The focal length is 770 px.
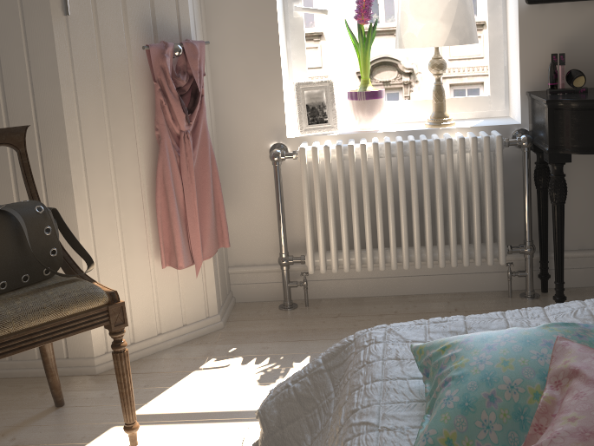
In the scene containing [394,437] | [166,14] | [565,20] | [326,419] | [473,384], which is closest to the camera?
[473,384]

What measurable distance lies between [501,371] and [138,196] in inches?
74.0

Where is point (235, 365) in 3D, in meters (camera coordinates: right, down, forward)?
(-0.21, 0.49, 2.70)

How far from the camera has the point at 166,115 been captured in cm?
270

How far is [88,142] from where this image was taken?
2.59 metres

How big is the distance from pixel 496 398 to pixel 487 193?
1970 mm

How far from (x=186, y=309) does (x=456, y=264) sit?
3.49 feet

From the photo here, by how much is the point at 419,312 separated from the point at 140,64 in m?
1.42

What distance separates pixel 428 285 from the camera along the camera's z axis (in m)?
3.22

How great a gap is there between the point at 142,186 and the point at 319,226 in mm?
717

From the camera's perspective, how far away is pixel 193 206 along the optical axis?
2822 millimetres

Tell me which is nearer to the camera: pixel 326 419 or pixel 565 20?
pixel 326 419

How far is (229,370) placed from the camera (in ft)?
8.74

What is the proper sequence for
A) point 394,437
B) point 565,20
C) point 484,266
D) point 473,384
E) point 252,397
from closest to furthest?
point 473,384 → point 394,437 → point 252,397 → point 565,20 → point 484,266

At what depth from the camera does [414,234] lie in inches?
119

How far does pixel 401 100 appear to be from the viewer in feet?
10.8

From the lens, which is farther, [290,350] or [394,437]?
[290,350]

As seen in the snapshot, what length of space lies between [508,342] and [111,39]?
1891 mm

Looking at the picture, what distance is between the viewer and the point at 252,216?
3.23m

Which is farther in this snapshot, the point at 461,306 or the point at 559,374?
the point at 461,306

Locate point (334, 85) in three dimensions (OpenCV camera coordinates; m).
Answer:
(0.16, -0.57, 3.16)

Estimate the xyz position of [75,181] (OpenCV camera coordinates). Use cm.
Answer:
(-74, -14, 259)

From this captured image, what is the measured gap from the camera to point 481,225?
315 cm
